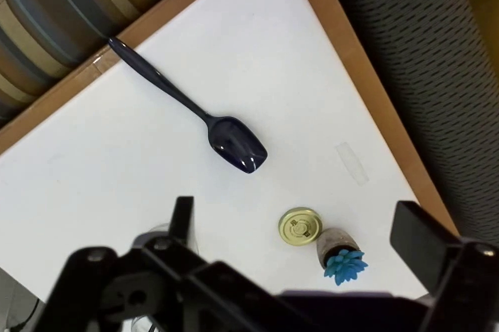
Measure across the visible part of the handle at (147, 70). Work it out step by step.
True span ~ 15.6 cm
Opposite edges: (109, 39), (207, 120)
Apparent span = sqrt((207 - 109)**2 + (120 - 39)**2) = 127 px
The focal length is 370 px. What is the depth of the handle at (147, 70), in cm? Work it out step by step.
Distance from the camera = focal length * true span / apparent span = 370 * 15.6 / 127 = 45.4 cm
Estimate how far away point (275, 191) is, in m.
0.546
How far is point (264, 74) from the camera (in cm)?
47.3
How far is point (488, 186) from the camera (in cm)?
61.6
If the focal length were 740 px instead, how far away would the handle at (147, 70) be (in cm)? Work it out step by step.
Distance from the camera = focal length * true span / apparent span = 740 * 15.6 / 127 = 90.9 cm
